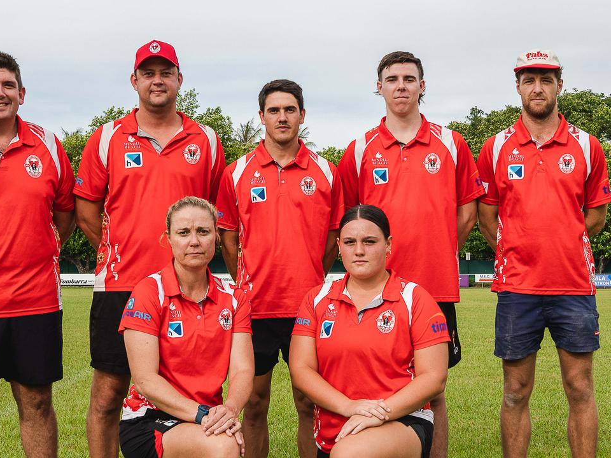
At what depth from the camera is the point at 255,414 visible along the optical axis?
4782 mm

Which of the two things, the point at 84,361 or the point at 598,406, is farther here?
the point at 84,361

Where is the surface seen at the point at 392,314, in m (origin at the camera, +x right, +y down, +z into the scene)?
(0.51, 0.50, 3.89)

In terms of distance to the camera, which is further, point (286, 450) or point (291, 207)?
point (286, 450)

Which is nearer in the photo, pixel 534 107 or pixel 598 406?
pixel 534 107

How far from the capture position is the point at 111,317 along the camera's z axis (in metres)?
4.61

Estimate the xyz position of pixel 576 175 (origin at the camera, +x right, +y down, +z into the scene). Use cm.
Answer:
(198, -39, 493)

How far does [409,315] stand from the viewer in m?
3.90

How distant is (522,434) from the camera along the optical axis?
16.0 ft

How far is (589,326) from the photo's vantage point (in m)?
4.84

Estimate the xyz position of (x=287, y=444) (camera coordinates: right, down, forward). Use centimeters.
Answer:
(-17, 204, 627)

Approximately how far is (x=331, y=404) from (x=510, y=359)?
1.81m

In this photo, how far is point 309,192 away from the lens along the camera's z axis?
4.74 metres

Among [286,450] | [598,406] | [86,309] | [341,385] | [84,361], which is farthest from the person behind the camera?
[86,309]

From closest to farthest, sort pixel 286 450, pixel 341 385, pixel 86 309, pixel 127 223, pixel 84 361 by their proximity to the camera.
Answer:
pixel 341 385, pixel 127 223, pixel 286 450, pixel 84 361, pixel 86 309

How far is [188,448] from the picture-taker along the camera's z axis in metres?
3.61

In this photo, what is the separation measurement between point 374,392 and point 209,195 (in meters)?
1.97

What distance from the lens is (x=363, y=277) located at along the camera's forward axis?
394 centimetres

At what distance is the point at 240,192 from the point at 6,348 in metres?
1.92

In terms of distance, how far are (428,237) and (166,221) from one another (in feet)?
5.96

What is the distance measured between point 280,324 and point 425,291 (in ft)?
3.86

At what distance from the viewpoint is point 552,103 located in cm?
503

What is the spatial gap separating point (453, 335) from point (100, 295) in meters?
2.54
